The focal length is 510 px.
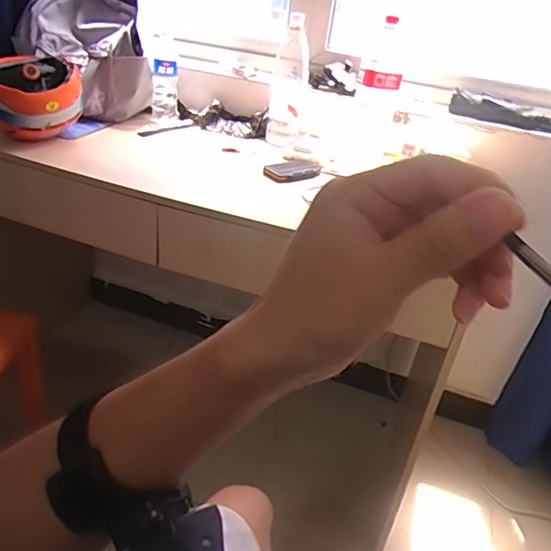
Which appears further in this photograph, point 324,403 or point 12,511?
point 324,403

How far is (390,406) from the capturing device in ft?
5.24

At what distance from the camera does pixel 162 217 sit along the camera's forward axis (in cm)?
98.7

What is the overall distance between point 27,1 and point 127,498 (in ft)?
4.85

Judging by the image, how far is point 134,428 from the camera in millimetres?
256

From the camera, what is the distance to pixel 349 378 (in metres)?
1.62

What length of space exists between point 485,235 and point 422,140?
3.793 feet

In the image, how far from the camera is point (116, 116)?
49.76 inches

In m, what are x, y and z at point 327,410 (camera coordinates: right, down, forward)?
(0.160, 0.408, 1.562)

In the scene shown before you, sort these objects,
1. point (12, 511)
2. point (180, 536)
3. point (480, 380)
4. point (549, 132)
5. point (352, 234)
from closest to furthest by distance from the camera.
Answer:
point (352, 234) < point (180, 536) < point (12, 511) < point (549, 132) < point (480, 380)

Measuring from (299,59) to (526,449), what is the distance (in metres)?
1.17

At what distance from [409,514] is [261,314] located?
1.27 meters

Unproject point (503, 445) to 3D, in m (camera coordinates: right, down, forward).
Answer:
(0.626, 0.465, 1.413)

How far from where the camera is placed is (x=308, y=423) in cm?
150.9

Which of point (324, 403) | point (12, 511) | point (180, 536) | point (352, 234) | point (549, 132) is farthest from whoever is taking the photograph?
point (324, 403)

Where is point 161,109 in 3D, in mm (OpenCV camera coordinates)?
(-318, -465, 1395)

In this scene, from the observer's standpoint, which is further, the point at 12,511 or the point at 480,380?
the point at 480,380

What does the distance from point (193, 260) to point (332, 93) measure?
1.910 feet

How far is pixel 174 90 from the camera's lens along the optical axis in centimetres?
135.4

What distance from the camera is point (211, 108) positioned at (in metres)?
1.33

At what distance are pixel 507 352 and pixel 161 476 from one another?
4.248 feet

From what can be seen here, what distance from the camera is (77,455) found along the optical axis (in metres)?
0.26

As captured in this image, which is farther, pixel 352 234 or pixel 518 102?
pixel 518 102
